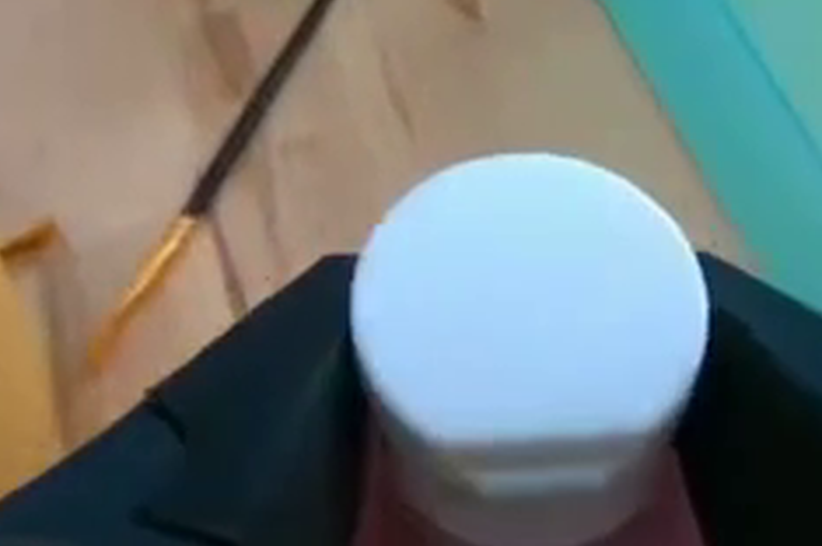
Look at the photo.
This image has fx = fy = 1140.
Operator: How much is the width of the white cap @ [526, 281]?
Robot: 26 millimetres, roughly.
